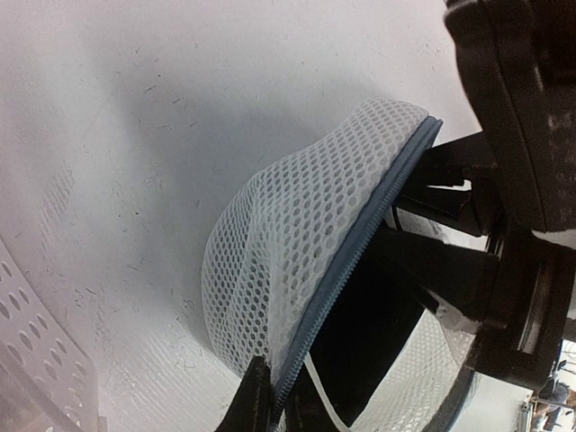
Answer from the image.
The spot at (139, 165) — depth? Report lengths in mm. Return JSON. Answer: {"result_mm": 159}
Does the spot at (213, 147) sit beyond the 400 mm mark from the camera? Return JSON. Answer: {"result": false}
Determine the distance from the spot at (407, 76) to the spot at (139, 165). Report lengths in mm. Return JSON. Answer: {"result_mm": 276}
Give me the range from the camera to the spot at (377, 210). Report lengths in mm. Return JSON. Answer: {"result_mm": 78}
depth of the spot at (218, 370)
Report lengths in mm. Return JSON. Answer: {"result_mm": 172}
